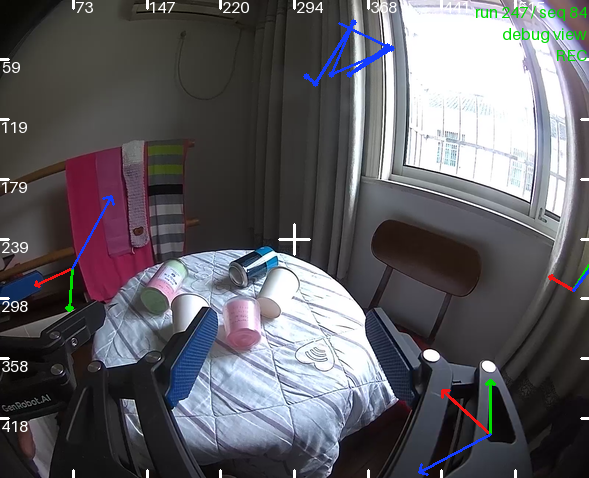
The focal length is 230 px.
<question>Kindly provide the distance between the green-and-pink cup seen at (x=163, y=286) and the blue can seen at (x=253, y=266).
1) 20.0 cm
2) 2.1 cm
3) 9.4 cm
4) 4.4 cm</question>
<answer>1</answer>
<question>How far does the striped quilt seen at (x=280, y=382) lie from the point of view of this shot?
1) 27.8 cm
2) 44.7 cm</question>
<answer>1</answer>
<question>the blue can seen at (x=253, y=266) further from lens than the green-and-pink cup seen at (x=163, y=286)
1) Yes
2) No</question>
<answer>1</answer>
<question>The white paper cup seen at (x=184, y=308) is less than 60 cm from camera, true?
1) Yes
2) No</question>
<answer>1</answer>
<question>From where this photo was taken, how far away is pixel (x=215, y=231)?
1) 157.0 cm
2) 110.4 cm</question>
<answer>1</answer>
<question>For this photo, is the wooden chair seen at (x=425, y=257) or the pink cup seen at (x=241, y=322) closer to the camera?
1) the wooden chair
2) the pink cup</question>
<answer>2</answer>
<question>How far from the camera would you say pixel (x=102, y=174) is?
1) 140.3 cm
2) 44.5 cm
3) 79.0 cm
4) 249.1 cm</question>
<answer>3</answer>
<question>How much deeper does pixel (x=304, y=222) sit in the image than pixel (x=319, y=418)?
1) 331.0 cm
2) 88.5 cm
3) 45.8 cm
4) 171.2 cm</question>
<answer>2</answer>
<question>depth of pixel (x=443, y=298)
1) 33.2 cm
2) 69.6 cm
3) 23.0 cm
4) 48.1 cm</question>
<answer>2</answer>
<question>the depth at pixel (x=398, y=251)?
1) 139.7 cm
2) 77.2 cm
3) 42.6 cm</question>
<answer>2</answer>
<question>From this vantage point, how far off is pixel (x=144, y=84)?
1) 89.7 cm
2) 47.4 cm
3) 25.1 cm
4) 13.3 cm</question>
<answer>1</answer>
